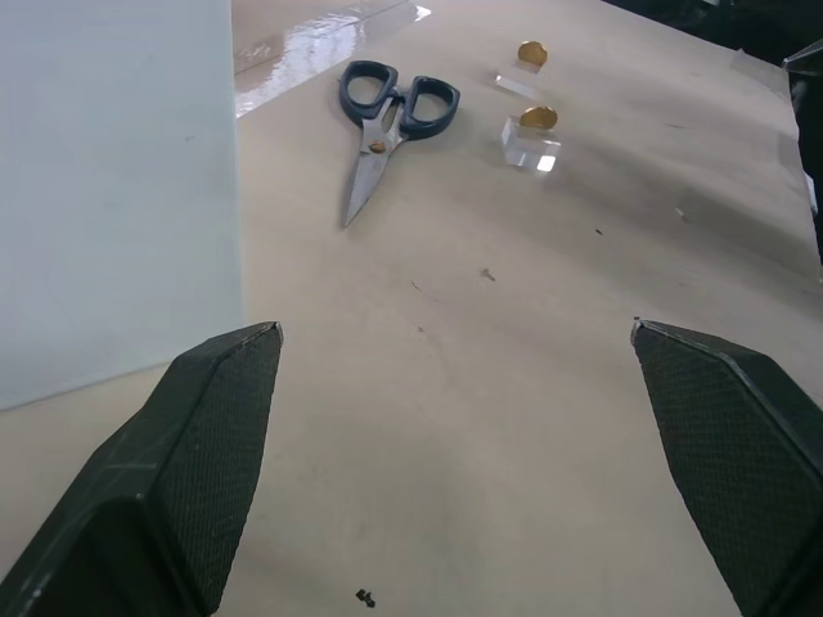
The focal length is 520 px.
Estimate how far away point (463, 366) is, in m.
0.193
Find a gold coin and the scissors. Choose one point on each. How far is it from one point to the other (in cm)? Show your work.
Gold coin: pixel (538, 116), depth ~ 31.0 cm
Scissors: pixel (378, 144), depth ~ 28.5 cm
Difference across the image ~ 9.8 cm
Depth difference = 31.0 - 28.5 = 2.5 cm
Straight-line distance = sqrt(difference across the image**2 + depth difference**2) = sqrt(9.8**2 + 2.5**2) = 10.1 cm
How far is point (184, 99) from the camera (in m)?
0.117
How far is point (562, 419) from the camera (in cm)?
18.3
